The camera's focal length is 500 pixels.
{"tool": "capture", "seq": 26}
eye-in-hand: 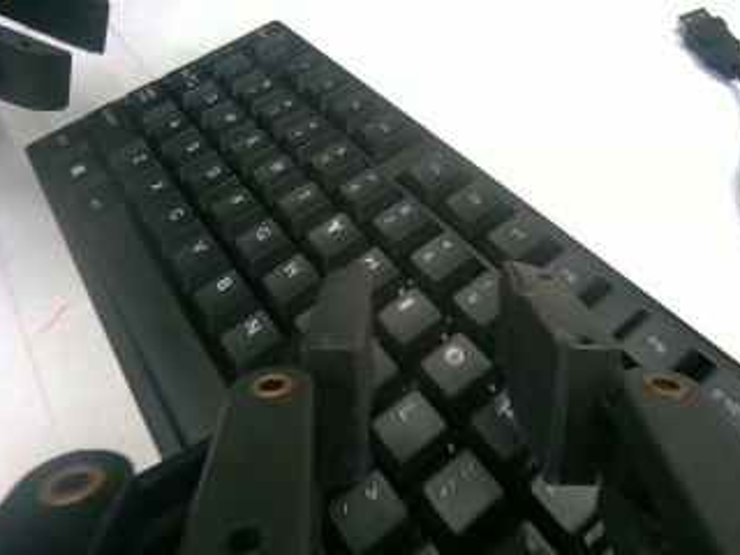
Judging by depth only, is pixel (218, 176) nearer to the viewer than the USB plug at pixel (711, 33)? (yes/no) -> Yes
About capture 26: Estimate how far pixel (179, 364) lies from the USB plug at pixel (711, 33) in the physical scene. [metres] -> About 0.257 metres
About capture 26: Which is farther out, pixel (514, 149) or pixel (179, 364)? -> Pixel (514, 149)
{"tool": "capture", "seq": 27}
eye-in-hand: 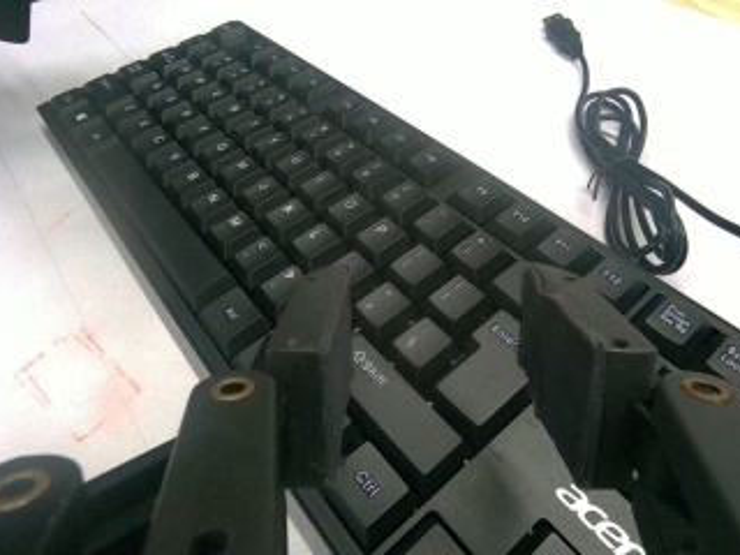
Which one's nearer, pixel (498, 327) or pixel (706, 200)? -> Pixel (498, 327)
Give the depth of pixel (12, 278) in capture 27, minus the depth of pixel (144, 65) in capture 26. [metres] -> -0.052 metres
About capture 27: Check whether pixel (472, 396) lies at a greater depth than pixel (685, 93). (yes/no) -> No
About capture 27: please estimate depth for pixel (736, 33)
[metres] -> About 0.298 metres
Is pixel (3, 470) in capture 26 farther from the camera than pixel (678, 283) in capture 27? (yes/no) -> No
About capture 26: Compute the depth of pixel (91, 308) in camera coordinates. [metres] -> About 0.178 metres
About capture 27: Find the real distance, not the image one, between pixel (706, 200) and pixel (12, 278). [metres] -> About 0.295 metres
